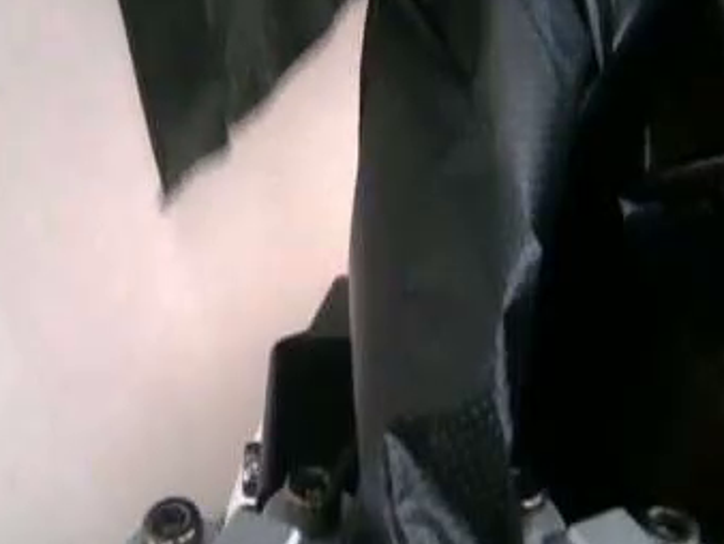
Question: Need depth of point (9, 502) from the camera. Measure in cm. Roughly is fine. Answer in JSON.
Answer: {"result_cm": 33}

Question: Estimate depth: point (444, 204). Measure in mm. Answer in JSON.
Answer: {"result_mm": 96}

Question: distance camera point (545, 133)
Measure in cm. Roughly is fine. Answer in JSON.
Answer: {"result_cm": 10}

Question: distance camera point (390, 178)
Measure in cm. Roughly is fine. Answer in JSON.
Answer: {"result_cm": 10}

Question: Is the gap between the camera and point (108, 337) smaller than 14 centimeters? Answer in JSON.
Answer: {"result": false}

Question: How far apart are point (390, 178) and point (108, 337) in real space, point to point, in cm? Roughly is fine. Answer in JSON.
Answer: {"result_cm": 24}

